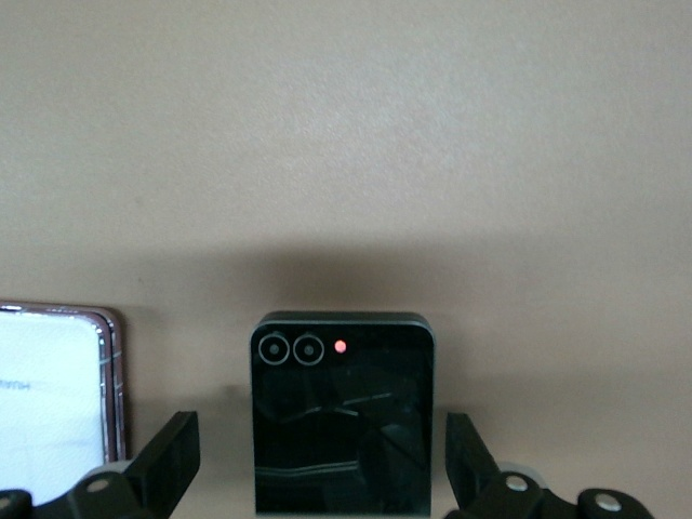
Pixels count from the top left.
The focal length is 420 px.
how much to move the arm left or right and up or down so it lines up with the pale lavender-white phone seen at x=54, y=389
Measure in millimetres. left 105 mm and up 13 mm
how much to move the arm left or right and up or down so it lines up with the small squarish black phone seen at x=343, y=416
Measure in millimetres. right 8 mm and up 5 mm
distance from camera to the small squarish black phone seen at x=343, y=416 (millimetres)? roughly 158 mm
